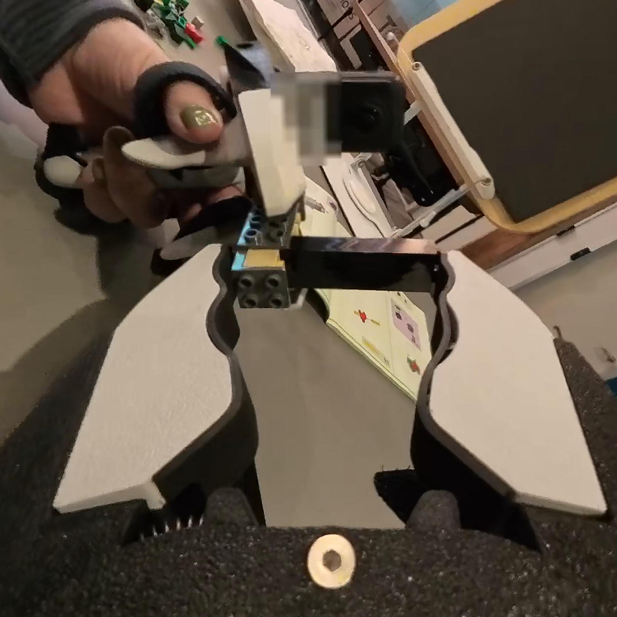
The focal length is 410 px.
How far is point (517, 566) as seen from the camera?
5.0 centimetres

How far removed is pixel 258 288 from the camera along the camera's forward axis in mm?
124

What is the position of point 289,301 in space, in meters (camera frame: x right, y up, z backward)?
(-0.005, 0.004, -0.132)

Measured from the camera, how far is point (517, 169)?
1.519 feet

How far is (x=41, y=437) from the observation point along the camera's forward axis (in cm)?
7.3

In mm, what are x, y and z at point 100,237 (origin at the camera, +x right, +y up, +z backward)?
(-107, 40, -218)

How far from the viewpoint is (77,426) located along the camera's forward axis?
0.07 m

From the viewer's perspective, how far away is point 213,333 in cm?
9.2

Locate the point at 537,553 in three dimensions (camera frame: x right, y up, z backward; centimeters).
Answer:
(3.1, -3.2, -5.5)

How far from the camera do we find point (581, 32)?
0.46 meters

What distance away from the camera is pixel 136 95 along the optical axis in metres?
0.15

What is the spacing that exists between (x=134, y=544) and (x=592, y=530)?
0.202ft

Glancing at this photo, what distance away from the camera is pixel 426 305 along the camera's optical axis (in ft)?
2.05
